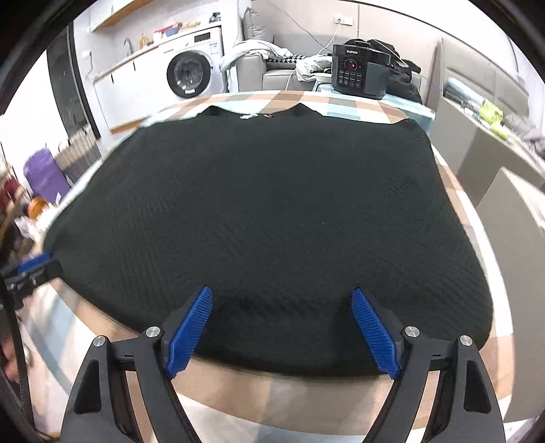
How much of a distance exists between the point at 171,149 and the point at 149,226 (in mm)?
139

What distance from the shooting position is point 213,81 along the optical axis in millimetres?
1336

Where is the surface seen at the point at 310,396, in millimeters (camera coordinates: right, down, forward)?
(15, 88, 89)

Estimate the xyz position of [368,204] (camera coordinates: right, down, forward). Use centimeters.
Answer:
(7.1, -2.5, 16.3)

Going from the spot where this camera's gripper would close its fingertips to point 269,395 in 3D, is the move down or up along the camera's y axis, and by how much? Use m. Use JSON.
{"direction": "down", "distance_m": 0.051}

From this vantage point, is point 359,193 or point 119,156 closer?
point 359,193

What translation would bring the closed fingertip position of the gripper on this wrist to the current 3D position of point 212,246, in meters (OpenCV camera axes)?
(-0.051, -0.029, 0.016)

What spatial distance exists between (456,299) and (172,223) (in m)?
0.234

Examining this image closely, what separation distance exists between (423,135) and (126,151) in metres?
0.491

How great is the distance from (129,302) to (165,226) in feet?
0.234

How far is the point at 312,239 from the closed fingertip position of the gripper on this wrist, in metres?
0.042

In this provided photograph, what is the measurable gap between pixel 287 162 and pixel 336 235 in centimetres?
10.0

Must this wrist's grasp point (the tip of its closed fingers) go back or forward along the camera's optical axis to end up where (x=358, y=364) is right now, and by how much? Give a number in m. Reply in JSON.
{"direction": "back", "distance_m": 0.034}

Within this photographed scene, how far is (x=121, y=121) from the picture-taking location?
1697 mm

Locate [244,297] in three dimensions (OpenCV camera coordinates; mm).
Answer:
(-23, 38, 123)

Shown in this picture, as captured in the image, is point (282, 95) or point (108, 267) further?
point (282, 95)

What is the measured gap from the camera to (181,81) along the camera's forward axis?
1.338 m

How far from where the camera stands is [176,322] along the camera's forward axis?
0.248 ft

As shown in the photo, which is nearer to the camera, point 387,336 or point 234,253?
point 387,336

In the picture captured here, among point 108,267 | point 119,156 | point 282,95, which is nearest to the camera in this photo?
point 108,267

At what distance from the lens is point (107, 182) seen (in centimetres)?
20.9

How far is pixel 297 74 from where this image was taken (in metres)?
1.105

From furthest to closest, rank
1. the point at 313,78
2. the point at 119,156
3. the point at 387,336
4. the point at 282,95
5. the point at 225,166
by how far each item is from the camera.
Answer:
the point at 313,78
the point at 282,95
the point at 119,156
the point at 225,166
the point at 387,336

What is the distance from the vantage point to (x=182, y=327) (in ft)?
0.241

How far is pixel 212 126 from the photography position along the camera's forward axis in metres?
0.276

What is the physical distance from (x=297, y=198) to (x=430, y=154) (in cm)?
21.3

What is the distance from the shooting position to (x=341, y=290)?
122mm
